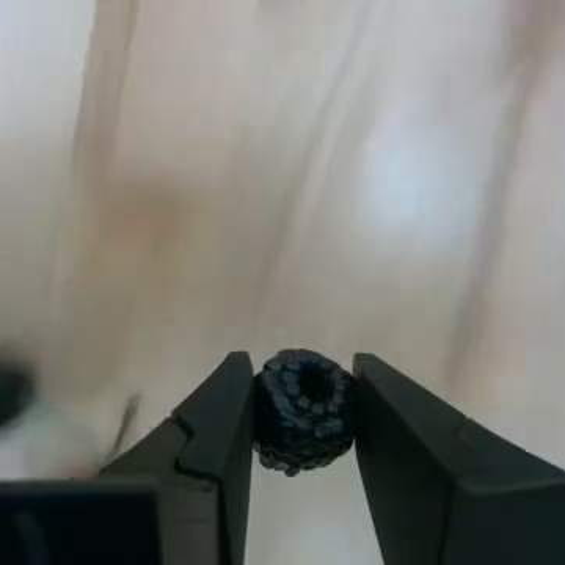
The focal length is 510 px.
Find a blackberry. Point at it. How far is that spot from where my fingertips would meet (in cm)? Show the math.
Where the fingertips would meet: pixel (301, 376), depth ≈ 11.0 cm
Blackberry: pixel (306, 402), depth ≈ 9.2 cm
Ahead = object depth − fingertip depth = 9.2 − 11.0 = -1.8 cm
Right of the fingertips ≈ -0.1 cm
Down from the fingertips ≈ 0.2 cm
Straight-line distance = √(ahead² + right² + down²) = √((-1.8)² + (-0.1)² + 0.2²) = 1.8 cm
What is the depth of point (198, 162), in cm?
16.2
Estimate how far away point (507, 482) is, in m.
0.057
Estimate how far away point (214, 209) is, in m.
0.163
